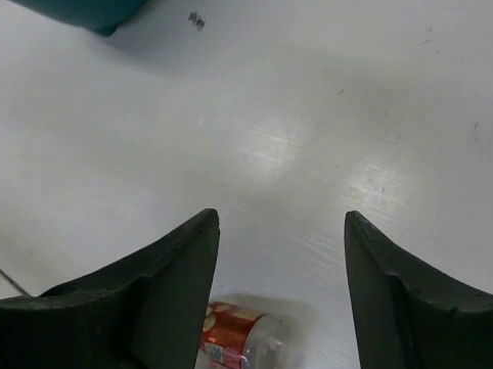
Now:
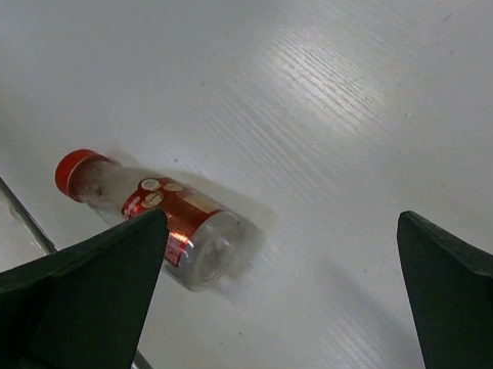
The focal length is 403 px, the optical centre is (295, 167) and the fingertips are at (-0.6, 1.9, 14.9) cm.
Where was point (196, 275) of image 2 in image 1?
out of view
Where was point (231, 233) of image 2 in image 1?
[278, 332]
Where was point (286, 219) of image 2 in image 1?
[321, 306]
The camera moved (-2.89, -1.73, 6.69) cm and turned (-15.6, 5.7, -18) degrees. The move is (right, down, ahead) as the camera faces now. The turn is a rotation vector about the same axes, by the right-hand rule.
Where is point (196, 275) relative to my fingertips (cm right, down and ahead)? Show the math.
Match in image 1: out of view, so can't triangulate
Depth ≈ 25.5 cm
Right of the camera = (x - centre x) · depth / focal length = (196 - 295) · 25.5 / 403 = -6.3 cm
Down from the camera = (y - centre y) · depth / focal length = (275 - 167) · 25.5 / 403 = 6.8 cm
From the fingertips = (right, down, depth) - fingertips = (-6.3, 6.8, 25.5) - (-0.6, 1.9, 14.9) = (-5.7, 4.9, 10.6) cm
If I closed now, would that point be between the fingertips? no
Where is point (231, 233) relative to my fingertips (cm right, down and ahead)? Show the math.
Match in image 1: (278, 332)
Lens distortion: small
Corrected for the turn = (278, 332) rotated by (15.6, -5.7, 18) degrees = (209, 199)
Disparity in y = 199 - 233 = -34 px
Pixels from centre = 199 - 167 = 32 px
Depth = (focal length · move down - pixels from centre · move ahead) / disparity = (403 · (-1.73) - 32 · 6.69) / (-34) = (-697.19 - 214.08) / (-34) = -911.27 / (-34) = 26.8 cm
Right of the camera = (x - centre x) · depth / focal length = (231 - 295) · 26.8 / 403 = -4.3 cm
Down from the camera = (y - centre y) · depth / focal length = (233 - 167) · 26.8 / 403 = 4.4 cm
From the fingertips = (right, down, depth) - fingertips = (-4.3, 4.4, 26.8) - (-0.6, 1.9, 14.9) = (-3.7, 2.5, 11.9) cm
If I closed now, would that point be between the fingertips? no
